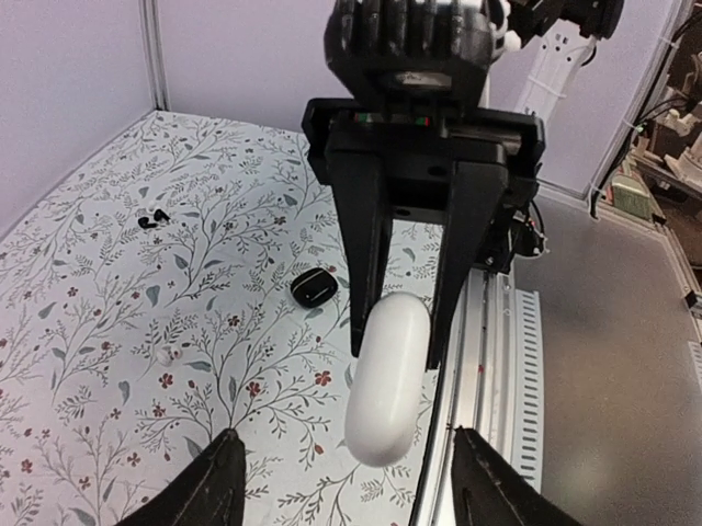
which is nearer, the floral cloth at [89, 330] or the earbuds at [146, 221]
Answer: The floral cloth.
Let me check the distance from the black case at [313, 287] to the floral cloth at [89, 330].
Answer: About 11 inches.
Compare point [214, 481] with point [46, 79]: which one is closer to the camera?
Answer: Point [214, 481].
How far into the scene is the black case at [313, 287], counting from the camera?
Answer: About 17 inches.
